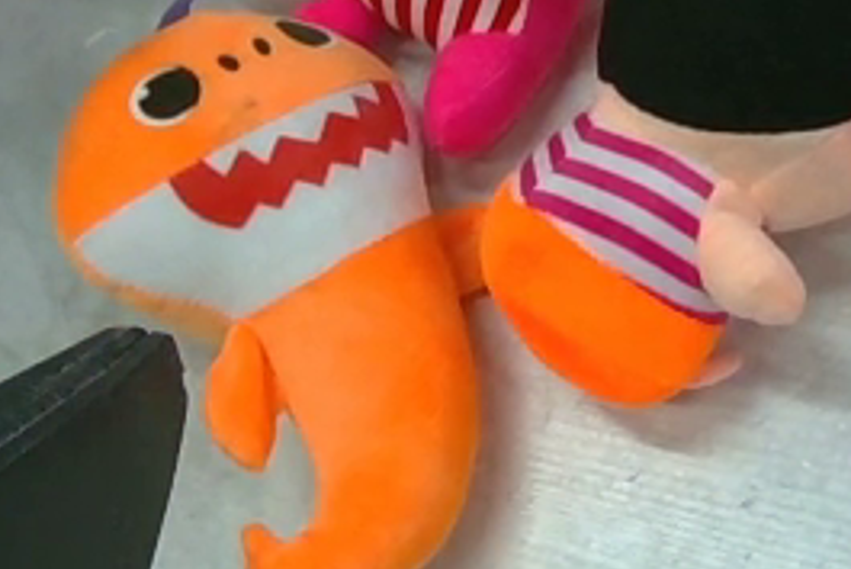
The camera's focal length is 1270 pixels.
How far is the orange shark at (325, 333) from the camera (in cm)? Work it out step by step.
Physical size ≈ 18.9 cm
Edge pixels: (162, 30), (440, 545)
Apparent size = √((440 − 162)² + (545 − 30)²) = 585 px
Distance from the camera = focal length × physical size ÷ apparent size = 1270 × 18.9 ÷ 585 = 41.0 cm
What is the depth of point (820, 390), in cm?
39.0
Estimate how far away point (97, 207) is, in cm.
39.1
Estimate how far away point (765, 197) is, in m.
0.357
